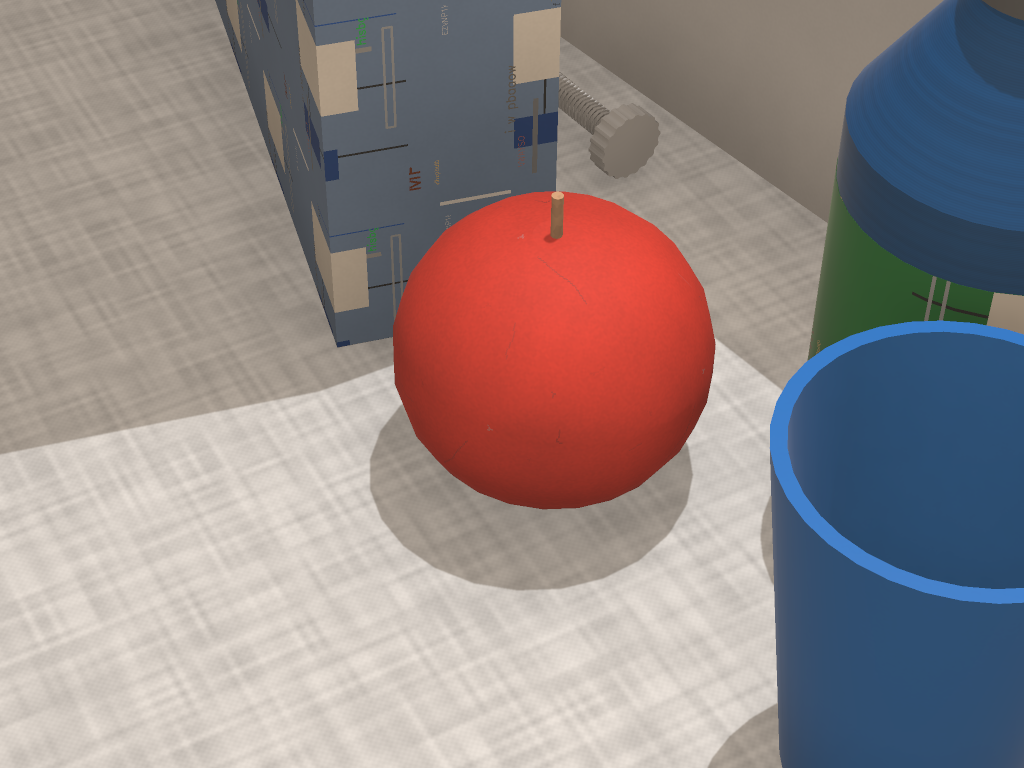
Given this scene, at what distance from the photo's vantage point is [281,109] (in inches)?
19.39

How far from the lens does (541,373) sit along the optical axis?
39.9 cm

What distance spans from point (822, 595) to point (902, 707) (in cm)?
2.6

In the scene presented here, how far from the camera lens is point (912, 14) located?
1.504 feet

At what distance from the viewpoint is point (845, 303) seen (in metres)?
0.39

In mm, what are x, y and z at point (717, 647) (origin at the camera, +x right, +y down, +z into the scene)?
(42, 54, 414)

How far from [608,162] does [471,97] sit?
0.09 meters

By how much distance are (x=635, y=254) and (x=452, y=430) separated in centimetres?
5.2

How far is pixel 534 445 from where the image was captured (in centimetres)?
40.5

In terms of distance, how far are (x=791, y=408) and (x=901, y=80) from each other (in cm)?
6.7

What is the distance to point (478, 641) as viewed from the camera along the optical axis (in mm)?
415

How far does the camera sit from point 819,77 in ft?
1.62

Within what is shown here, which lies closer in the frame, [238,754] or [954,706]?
[954,706]

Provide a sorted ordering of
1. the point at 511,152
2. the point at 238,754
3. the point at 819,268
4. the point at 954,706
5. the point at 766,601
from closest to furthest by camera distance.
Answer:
1. the point at 954,706
2. the point at 238,754
3. the point at 766,601
4. the point at 511,152
5. the point at 819,268

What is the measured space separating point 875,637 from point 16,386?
0.748ft

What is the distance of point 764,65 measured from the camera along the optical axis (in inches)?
20.03

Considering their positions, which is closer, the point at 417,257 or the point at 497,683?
the point at 497,683

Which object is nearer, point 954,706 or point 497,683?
point 954,706

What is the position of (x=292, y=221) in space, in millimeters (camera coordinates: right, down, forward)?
(-56, -42, 515)

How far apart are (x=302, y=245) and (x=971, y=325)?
0.652 feet

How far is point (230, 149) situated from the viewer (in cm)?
53.7

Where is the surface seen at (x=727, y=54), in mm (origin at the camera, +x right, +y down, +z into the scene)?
(56, -85, 519)

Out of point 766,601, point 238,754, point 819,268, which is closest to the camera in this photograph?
point 238,754
